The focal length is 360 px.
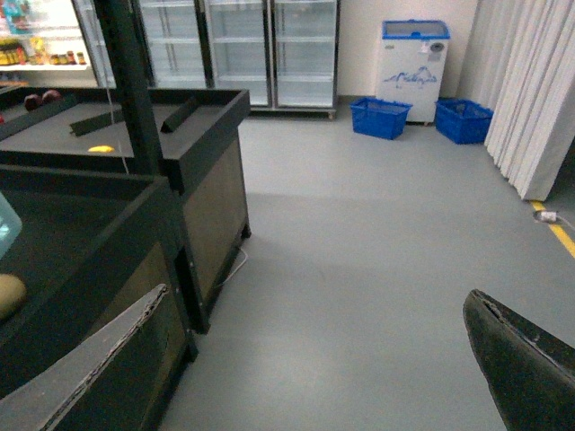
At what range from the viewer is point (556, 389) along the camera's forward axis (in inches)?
2.75

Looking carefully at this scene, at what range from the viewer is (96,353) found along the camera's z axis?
7.2cm

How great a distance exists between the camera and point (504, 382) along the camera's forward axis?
84 mm

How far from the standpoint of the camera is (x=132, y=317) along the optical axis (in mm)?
83

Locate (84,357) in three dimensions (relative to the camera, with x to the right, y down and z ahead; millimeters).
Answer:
(-40, 28, 71)

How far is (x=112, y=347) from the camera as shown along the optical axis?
0.241 feet

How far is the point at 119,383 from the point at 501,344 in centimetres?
8.7

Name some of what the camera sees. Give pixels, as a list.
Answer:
- white freezer (414, 58)
- white curtain (529, 89)

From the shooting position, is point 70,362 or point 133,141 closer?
point 70,362

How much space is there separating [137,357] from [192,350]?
1.041 metres

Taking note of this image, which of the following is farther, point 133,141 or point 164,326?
point 133,141

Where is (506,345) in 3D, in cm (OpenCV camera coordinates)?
(5.1, 2.9, 8.2)

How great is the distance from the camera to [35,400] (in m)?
0.061

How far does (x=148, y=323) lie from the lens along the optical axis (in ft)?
0.278

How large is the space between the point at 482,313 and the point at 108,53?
92.8 cm

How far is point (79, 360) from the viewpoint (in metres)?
0.070
